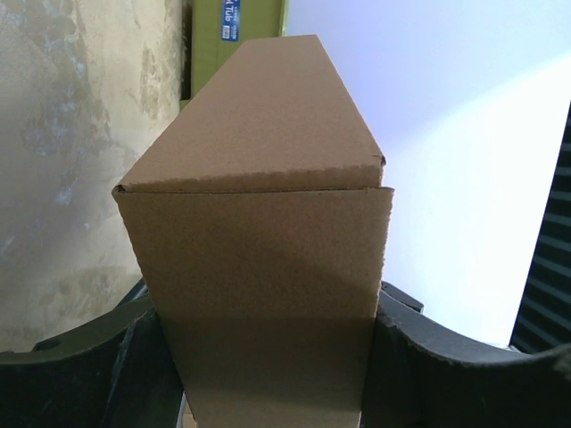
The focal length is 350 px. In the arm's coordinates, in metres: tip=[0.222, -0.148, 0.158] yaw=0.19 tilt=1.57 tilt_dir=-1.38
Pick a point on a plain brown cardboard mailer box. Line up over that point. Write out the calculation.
Plain brown cardboard mailer box: at (254, 207)
Spot straight below the gripper: left of the picture
Error right in the picture ≈ 0.068 m
Error up in the picture ≈ 0.027 m
Picture right, in the arm's axes = (cos(yaw), sin(yaw)) = (cos(0.19), sin(0.19)) = (0.982, 0.189)
Picture up, in the arm's axes = (-sin(yaw), cos(yaw)) = (-0.189, 0.982)
Move = error right × picture right + error up × picture up = 0.068 × (0.982, 0.189) + 0.027 × (-0.189, 0.982) = (0.062, 0.039) m
Goal = tip + move = (0.222, -0.148) + (0.062, 0.039) = (0.284, -0.109) m
Distance to move = √(0.062² + 0.039²) = 0.073 m
Lined up before the move (within 0.02 m)? 0.073 ≥ 0.02, so no
